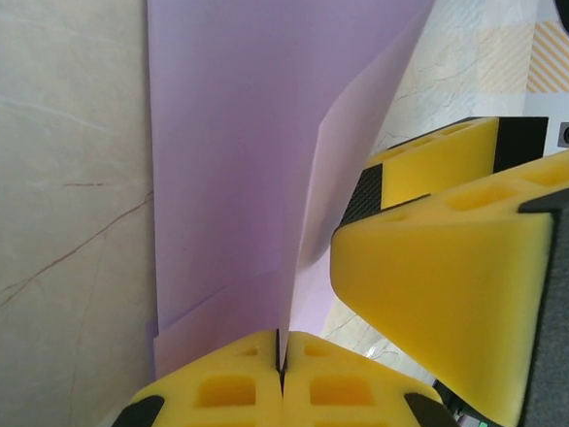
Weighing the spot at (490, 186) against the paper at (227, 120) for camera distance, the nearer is the spot at (490, 186).
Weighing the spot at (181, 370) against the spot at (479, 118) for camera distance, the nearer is the spot at (181, 370).
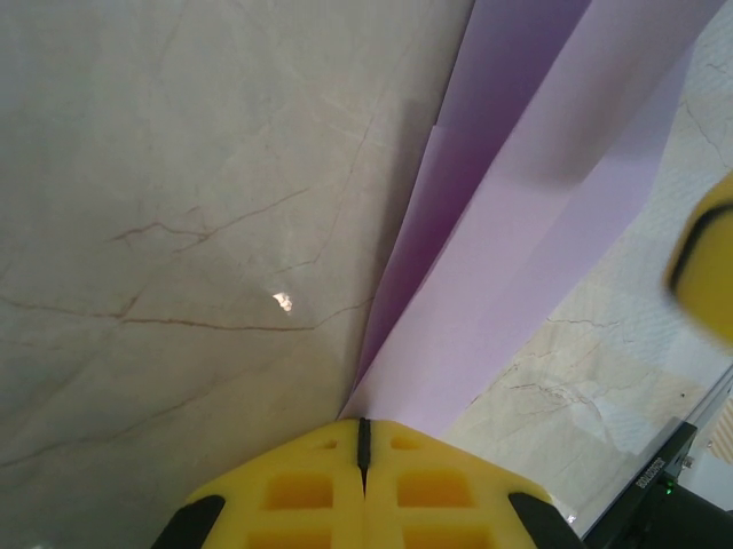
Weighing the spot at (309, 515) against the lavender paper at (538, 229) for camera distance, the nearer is the spot at (309, 515).
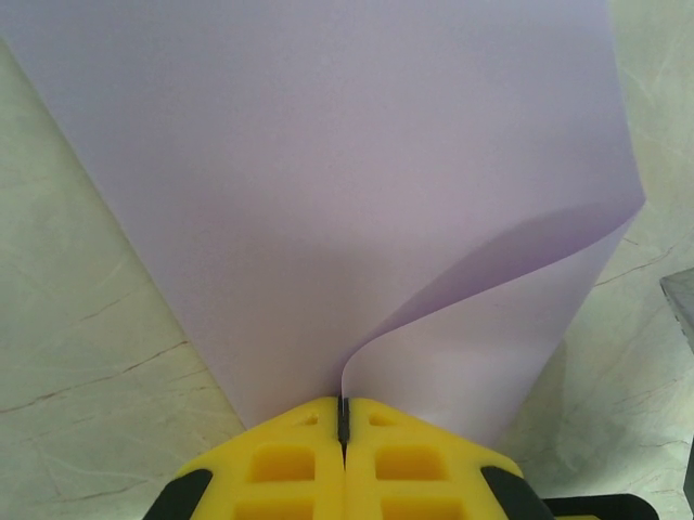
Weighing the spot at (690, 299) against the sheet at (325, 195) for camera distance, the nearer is the sheet at (325, 195).
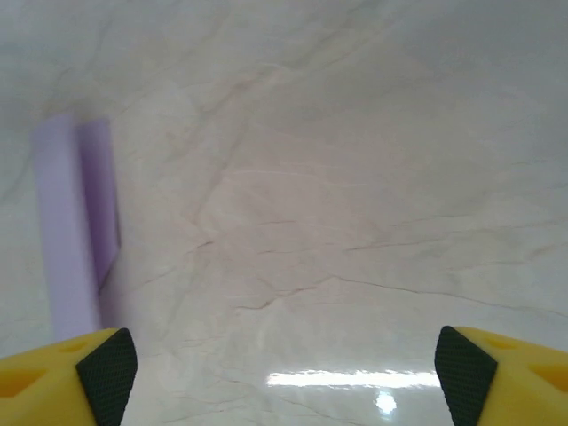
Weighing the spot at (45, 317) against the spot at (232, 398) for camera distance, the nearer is the spot at (232, 398).
